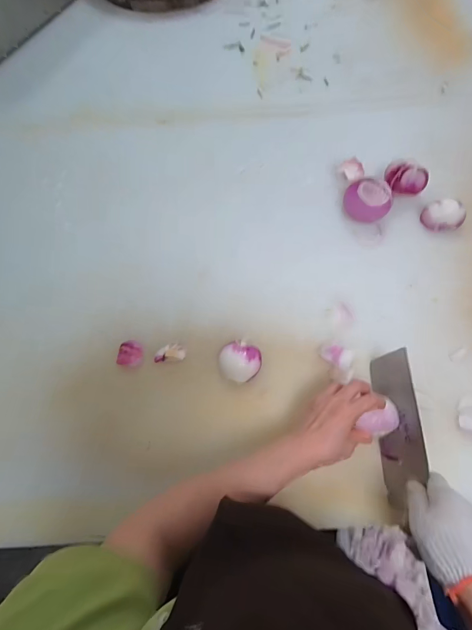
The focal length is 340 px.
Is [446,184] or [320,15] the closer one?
[446,184]

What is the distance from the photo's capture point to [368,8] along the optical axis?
87.0 centimetres

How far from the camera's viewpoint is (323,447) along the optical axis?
404 mm

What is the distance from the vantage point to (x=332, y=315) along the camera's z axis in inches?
22.28

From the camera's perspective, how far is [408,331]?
0.55 metres

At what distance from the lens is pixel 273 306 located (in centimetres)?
59.1

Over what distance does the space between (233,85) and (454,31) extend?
551 millimetres

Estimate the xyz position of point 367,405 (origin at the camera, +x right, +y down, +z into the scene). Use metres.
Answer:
(0.163, 0.113, 0.419)

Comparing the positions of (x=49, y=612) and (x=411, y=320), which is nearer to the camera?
(x=49, y=612)

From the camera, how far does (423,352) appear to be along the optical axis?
0.54 metres

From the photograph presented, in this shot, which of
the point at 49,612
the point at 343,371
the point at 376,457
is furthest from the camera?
the point at 343,371

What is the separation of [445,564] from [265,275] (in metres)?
0.45

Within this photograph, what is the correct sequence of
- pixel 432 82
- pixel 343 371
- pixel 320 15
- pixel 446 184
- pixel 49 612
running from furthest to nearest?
pixel 320 15 → pixel 432 82 → pixel 446 184 → pixel 343 371 → pixel 49 612

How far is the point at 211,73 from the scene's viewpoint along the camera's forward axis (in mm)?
795

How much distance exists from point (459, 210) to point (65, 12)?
1133 mm

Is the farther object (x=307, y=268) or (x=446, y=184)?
(x=446, y=184)

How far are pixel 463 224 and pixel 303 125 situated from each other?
1.245ft

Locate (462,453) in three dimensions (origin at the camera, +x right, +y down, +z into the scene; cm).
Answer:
(32.6, 19.9, 48.5)

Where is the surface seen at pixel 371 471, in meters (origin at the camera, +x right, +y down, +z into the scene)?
(0.190, 0.220, 0.474)

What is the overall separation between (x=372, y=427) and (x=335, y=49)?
0.87m

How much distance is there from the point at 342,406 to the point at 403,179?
1.439 feet

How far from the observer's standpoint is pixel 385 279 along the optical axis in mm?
584

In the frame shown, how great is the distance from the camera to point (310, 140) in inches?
27.95
